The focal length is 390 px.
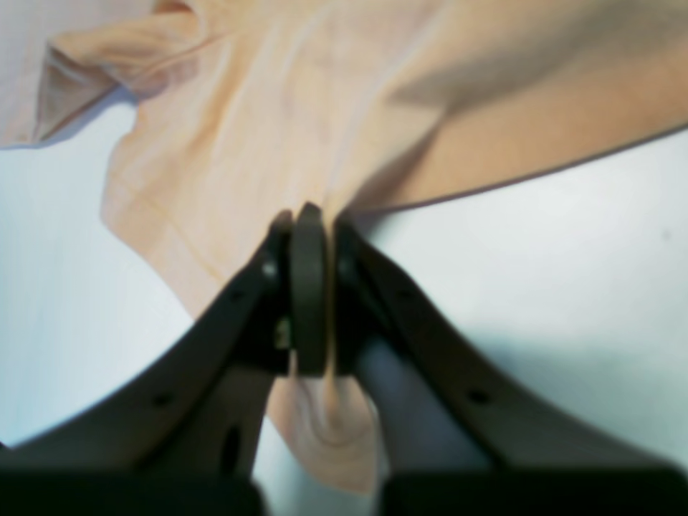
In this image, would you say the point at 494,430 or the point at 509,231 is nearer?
the point at 494,430

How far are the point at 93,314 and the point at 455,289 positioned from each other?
0.625 ft

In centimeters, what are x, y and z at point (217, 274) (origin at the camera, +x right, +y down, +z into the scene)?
(-5.4, 0.7, 16.4)

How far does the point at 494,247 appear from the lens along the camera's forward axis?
5.47 inches

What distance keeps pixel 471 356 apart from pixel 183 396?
0.047 m

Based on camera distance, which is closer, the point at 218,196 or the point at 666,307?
the point at 666,307

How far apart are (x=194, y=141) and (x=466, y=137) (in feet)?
0.379

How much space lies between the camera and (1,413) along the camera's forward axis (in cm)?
23.2

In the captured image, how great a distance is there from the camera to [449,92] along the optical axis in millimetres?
134

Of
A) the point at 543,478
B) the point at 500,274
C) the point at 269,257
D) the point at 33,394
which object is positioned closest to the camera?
the point at 543,478

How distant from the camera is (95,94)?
0.220 m

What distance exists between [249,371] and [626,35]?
142 millimetres

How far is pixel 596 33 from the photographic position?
121mm

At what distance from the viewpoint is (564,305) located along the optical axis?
130mm

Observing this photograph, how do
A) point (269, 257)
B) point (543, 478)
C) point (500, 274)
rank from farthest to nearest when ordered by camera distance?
point (500, 274), point (269, 257), point (543, 478)

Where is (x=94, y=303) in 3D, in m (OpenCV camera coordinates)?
(-0.138, 0.025, 0.209)

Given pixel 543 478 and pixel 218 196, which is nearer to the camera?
pixel 543 478

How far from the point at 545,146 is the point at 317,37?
100 millimetres

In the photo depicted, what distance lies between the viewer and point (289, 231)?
103 millimetres

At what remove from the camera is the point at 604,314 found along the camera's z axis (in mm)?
125

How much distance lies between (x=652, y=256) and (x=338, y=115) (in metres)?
0.117

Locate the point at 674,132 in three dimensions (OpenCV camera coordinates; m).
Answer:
(0.100, -0.038, 0.124)

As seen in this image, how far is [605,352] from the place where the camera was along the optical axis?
12.4 cm
